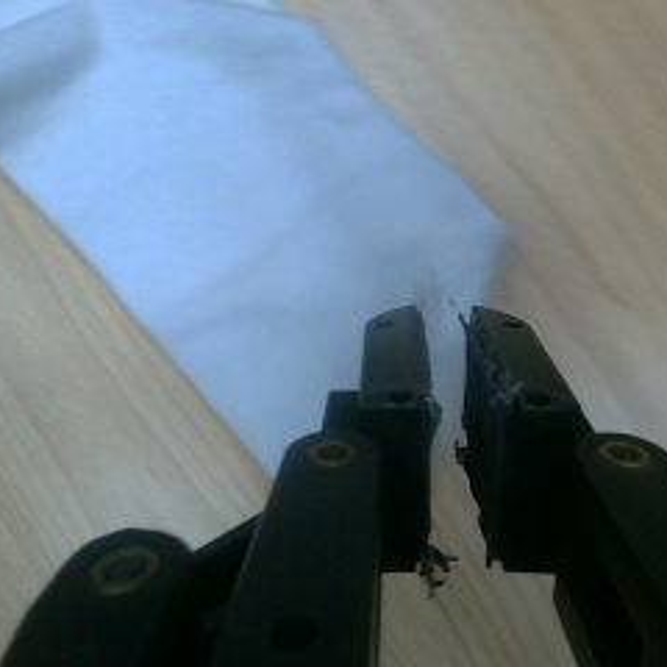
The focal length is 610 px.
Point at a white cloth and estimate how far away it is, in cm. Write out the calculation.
Pixel: (176, 118)
Opposite edges: (106, 276), (336, 54)
Size in the image = sqrt((336 - 106)^2 + (276 - 54)^2) = 320 px
Actual size: about 8.2 cm
Distance = focal length * actual size / size in the image = 610 * 8.2 / 320 = 15.6 cm
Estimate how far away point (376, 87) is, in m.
0.16
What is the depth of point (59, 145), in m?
0.14
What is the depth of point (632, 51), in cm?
17.1
